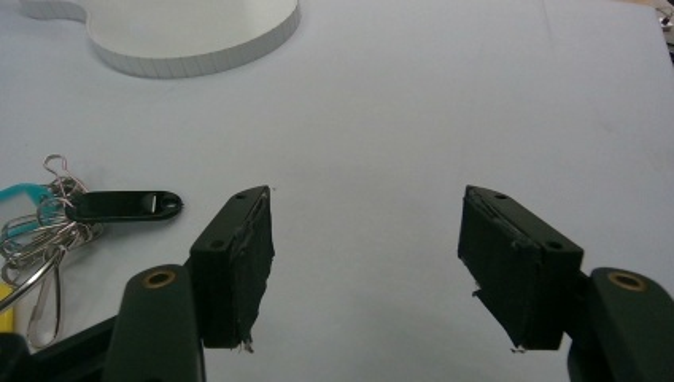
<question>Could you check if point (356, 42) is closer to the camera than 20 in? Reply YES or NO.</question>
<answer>YES.</answer>
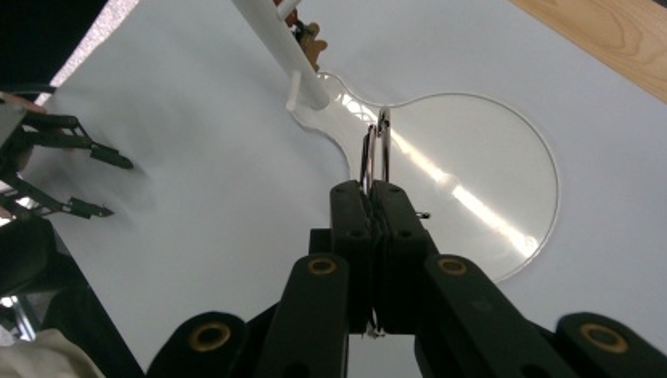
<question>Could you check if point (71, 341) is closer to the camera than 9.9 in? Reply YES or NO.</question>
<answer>NO.</answer>
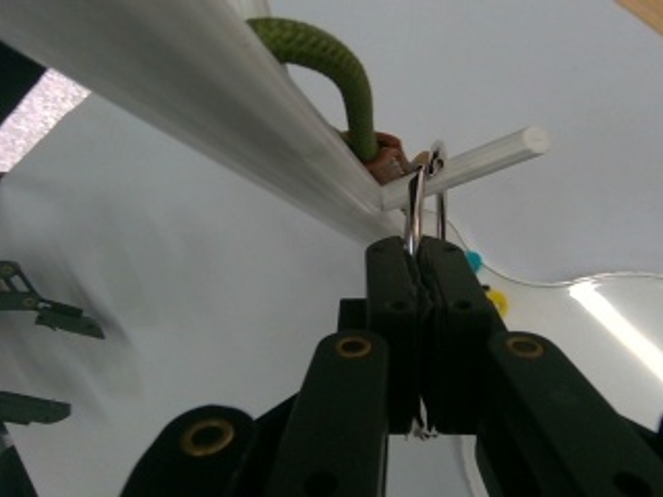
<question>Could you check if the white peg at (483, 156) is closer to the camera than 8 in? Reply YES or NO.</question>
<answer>YES.</answer>
